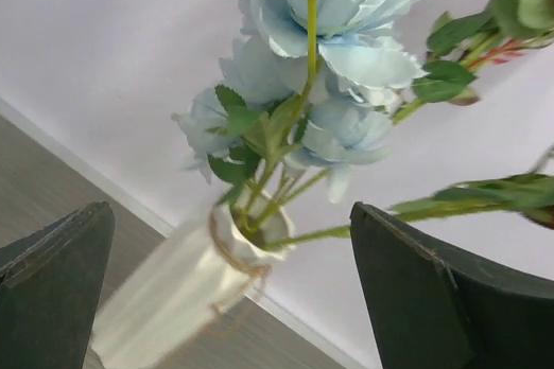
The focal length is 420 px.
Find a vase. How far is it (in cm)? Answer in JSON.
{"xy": [205, 267], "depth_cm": 30.7}
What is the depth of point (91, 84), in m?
0.518
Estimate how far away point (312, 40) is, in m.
0.182
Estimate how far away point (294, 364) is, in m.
0.555
